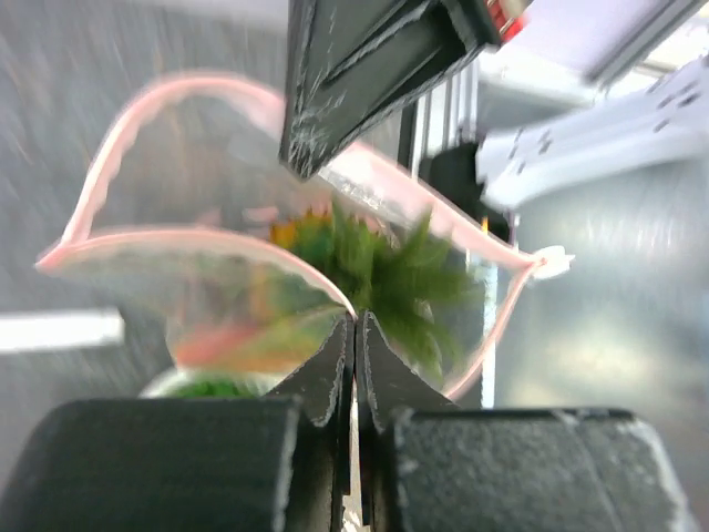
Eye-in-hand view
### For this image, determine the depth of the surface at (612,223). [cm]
63.3

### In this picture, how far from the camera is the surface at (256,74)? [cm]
59.0

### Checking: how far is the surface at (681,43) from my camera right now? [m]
0.669

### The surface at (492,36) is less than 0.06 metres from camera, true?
No

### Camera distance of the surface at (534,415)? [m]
0.033

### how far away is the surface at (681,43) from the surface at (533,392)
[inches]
23.4

